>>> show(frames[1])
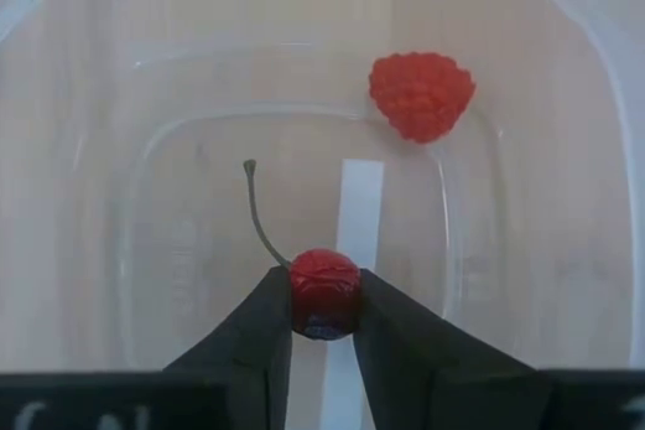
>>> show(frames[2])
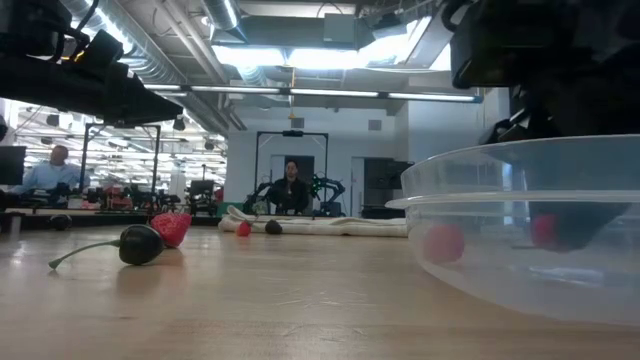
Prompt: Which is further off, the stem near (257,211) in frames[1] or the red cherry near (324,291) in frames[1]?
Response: Between the red cherry near (324,291) in frames[1] and the stem near (257,211) in frames[1], the one that lies farther from the camera is the stem.

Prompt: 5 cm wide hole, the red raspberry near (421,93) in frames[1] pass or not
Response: Yes

